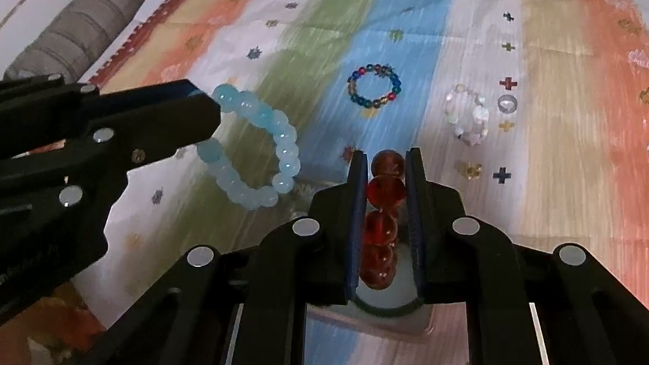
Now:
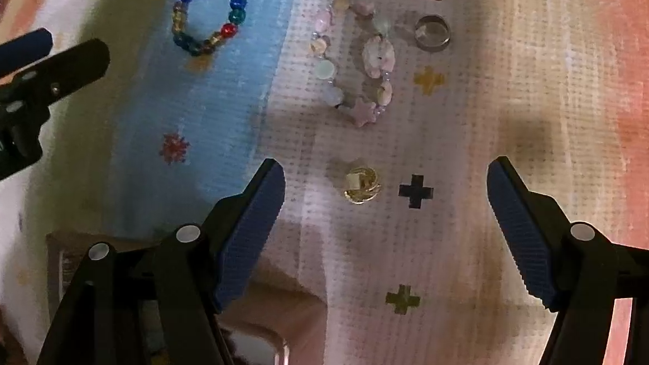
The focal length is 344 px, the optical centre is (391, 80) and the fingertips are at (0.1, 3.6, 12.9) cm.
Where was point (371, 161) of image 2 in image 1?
[477, 162]
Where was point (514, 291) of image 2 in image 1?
[556, 228]
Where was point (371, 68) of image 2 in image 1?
[477, 119]
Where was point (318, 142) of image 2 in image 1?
[448, 152]
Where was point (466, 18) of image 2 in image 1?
[524, 98]
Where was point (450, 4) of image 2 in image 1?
[515, 92]
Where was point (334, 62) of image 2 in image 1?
[457, 115]
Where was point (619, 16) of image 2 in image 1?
[608, 98]
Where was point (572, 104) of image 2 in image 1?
[581, 141]
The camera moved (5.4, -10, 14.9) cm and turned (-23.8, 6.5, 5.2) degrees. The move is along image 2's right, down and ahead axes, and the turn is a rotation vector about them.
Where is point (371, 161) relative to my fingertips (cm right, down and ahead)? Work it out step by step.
Same point in image 1: (477, 162)
Lens distortion: small
With the camera's turn undone = (477, 162) rotated by (23.8, -6.5, -5.2) degrees = (436, 11)
Parallax in y = 11 − 161 = -150 px
Pixels from centre = 11 − 80 = -69 px
Depth = (focal length × move down − pixels from centre × move ahead) ÷ parallax = (344 × (-10) − (-69) × 14.9) ÷ (-150) = (-3440 − (-1028.1)) ÷ (-150) = -2411.9 ÷ (-150) = 16.1 cm
Right of the camera = (x − centre x) × depth ÷ focal length = (371 − 391) × 16.1 ÷ 344 = -0.9 cm
Down from the camera = (y − centre y) × depth ÷ focal length = (161 − 80) × 16.1 ÷ 344 = 3.8 cm
Offset = (right, down, depth) − fingertips = (-0.9, 3.8, 16.1) − (0.1, 3.6, 12.9) = (-1.0, 0.2, 3.2) cm
Would the fingertips close on that exact spot? no
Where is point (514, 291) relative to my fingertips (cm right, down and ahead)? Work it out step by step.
Same point in image 1: (556, 228)
Lens distortion: significant, but it mostly cancels in the depth
With the camera's turn undone = (556, 228) rotated by (23.8, -6.5, -5.2) degrees = (505, 62)
Parallax in y = 62 − 291 = -229 px
Pixels from centre = 62 − 80 = -18 px
Depth = (focal length × move down − pixels from centre × move ahead) ÷ parallax = (344 × (-10) − (-18) × 14.9) ÷ (-229) = (-3440 − (-268.2)) ÷ (-229) = -3171.8 ÷ (-229) = 13.9 cm
Right of the camera ≈ 6.1 cm
Down from the camera ≈ 10.5 cm
Offset = (right, down, depth) − fingertips = (6.1, 10.5, 13.9) − (0.1, 3.6, 12.9) = (6.0, 6.9, 1.0) cm
Would the fingertips close on that exact spot? no
